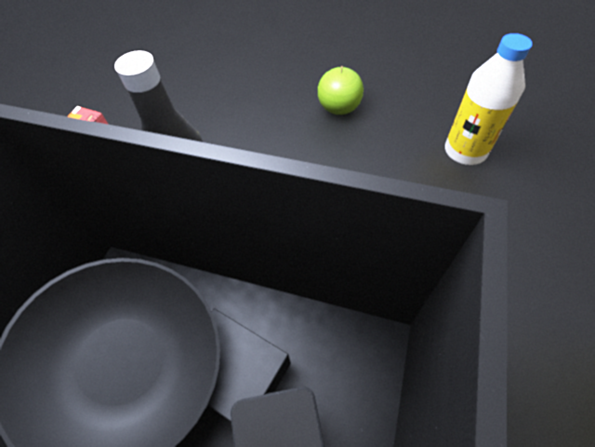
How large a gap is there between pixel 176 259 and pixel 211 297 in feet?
0.21

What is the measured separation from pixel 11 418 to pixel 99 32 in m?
0.73

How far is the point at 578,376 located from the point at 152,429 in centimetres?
40.8

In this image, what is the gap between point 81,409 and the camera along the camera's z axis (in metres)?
0.32

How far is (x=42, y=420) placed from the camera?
0.30m

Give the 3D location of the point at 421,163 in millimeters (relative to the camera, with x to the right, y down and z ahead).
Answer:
(175, -85, 532)

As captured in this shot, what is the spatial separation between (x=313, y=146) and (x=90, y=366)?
38.9 centimetres

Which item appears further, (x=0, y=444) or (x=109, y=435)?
(x=0, y=444)

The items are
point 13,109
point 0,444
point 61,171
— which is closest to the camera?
point 13,109

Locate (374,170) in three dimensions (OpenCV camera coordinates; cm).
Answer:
(10.7, -7.4, 52.8)

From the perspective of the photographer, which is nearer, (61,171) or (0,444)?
(61,171)

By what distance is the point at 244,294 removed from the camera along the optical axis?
436 mm

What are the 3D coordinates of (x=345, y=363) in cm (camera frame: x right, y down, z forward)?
(4.9, 14.5, 39.0)

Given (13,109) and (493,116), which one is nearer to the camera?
(13,109)

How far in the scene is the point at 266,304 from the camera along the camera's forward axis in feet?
1.41

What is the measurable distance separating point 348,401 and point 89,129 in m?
0.33

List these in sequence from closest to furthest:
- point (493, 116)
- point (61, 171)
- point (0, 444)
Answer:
1. point (61, 171)
2. point (0, 444)
3. point (493, 116)

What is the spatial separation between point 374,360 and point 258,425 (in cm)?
13.6

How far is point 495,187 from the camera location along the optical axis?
1.650 feet

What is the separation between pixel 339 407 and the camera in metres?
0.37

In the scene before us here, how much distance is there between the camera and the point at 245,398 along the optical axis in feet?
1.11

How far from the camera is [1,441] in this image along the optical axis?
1.201 feet

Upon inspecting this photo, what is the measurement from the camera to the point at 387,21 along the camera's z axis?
0.72 m
